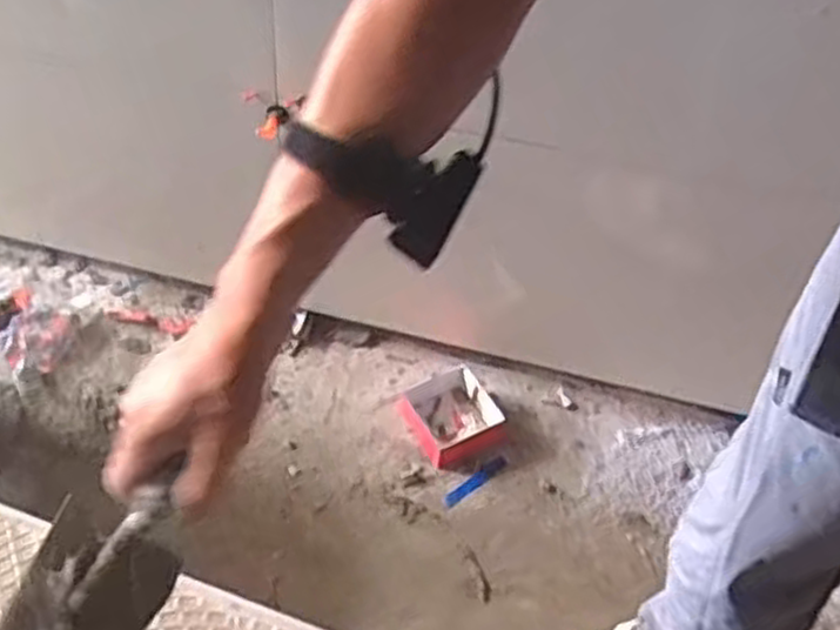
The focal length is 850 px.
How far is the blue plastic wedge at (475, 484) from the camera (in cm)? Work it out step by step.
Edge pixels: (444, 504), (504, 458)
True span ≈ 11.0 cm
Apparent span = sqrt((504 - 444)^2 + (504 - 458)^2) = 76 px
Depth = focal length * true span / apparent span = 850 * 11.0 / 76 = 123.0 cm
